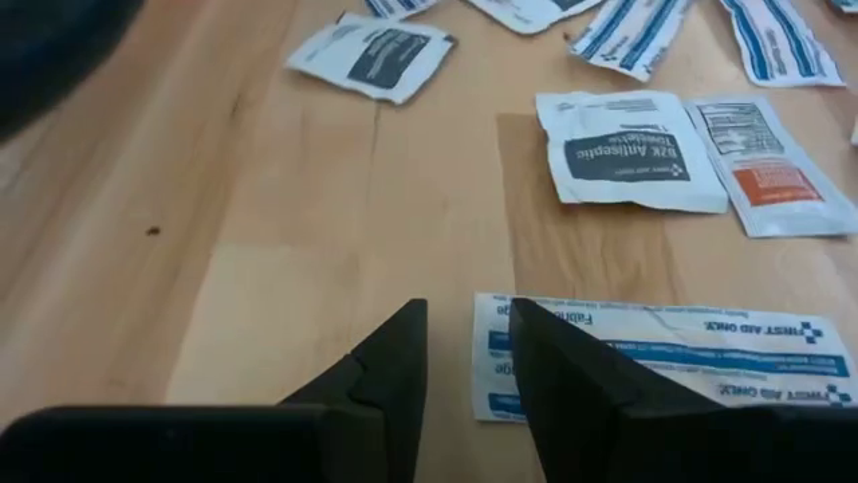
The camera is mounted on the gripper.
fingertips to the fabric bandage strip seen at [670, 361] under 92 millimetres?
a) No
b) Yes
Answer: b) Yes
